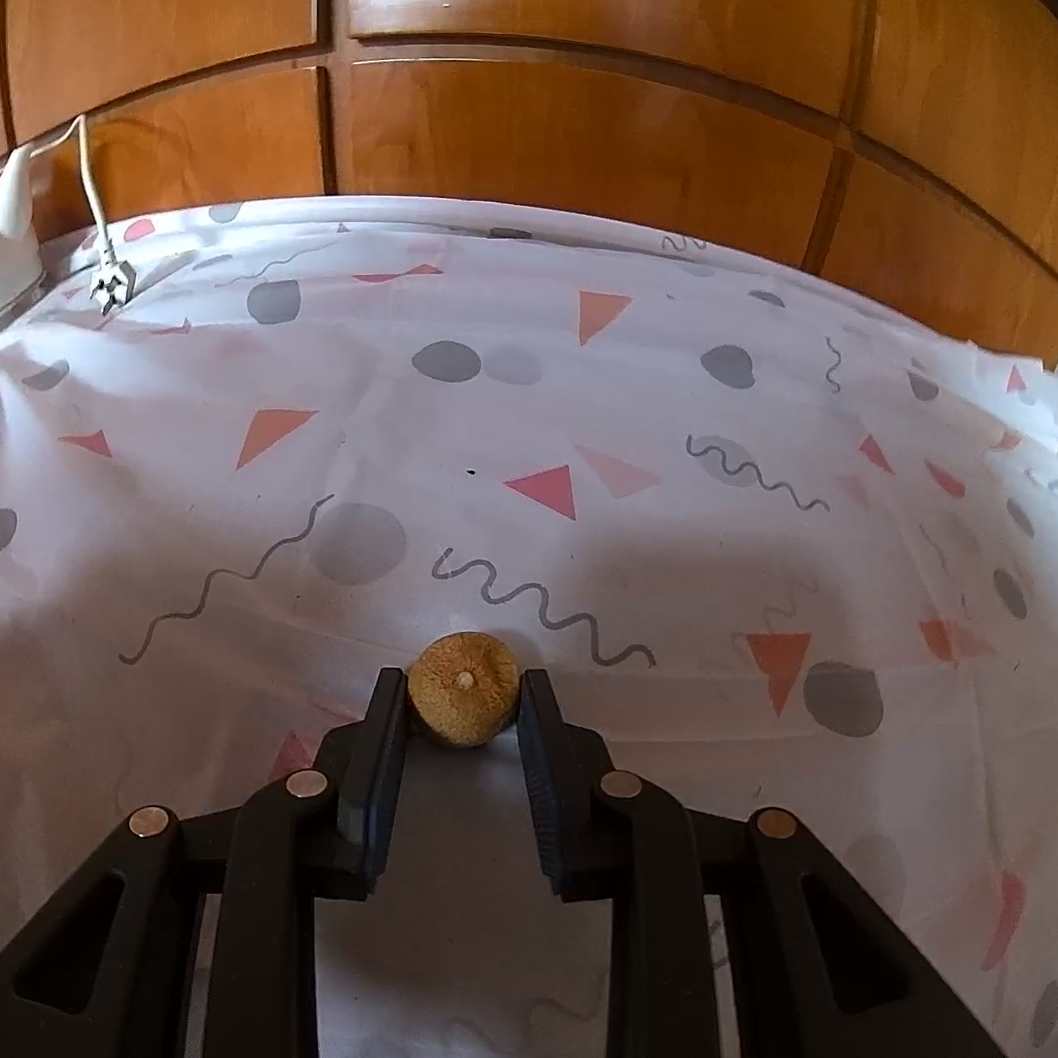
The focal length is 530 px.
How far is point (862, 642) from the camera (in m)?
0.137
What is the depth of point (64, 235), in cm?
34.1
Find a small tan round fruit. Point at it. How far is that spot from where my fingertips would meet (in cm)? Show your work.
Where the fingertips would meet: at (466, 689), depth ≈ 12.9 cm
Small tan round fruit: at (461, 686), depth ≈ 10.9 cm
Forward = object depth − fingertip depth = 10.9 − 12.9 = -2.0 cm
Right of the fingertips ≈ -0.1 cm
Down from the fingertips ≈ -0.6 cm
Straight-line distance = √(forward² + right² + down²) = √((-2.0)² + (-0.1)² + (-0.6)²) = 2.1 cm
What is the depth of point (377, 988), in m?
0.078
